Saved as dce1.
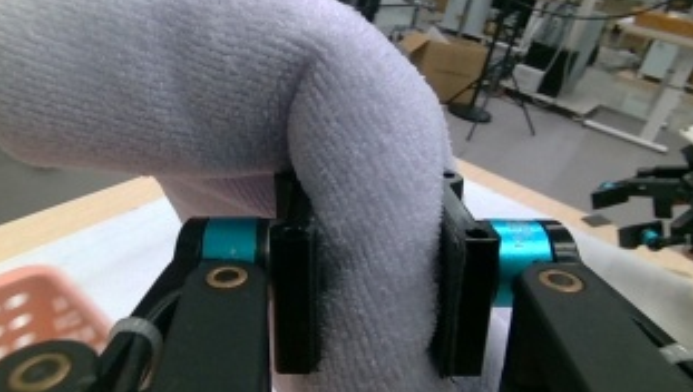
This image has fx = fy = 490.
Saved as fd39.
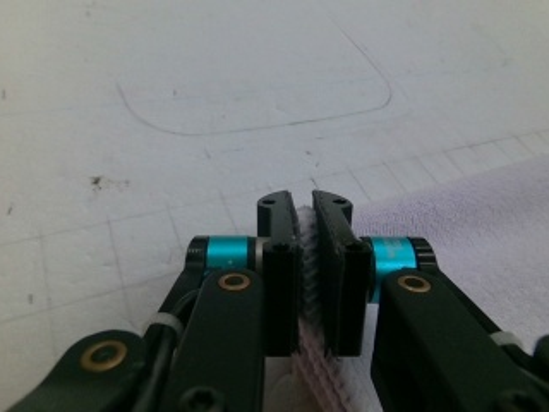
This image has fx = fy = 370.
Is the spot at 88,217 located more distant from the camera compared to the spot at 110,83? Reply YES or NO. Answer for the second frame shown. NO
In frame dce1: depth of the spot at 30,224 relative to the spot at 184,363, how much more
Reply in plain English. I'd say 15.5 inches.
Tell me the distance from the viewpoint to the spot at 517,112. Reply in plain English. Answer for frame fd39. It's roughly 9.1 inches from the lens.
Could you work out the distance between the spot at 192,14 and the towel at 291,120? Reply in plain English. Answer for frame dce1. roughly 1.0 inches
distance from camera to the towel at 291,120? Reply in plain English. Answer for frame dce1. I'd say 3.3 inches.
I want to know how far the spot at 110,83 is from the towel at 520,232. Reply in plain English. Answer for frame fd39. 7.5 inches
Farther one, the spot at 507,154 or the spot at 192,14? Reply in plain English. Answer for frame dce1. The more distant is the spot at 507,154.
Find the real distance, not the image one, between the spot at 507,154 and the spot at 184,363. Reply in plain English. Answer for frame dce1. roughly 104.1 inches
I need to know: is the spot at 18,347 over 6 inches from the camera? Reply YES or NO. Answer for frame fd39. NO
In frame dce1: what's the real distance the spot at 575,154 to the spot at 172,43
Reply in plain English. Just about 117.4 inches.
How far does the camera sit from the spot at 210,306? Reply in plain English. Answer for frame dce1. Estimated at 2.5 inches.
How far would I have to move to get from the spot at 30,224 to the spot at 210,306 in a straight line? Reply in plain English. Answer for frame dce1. Best guess: 18.9 inches.
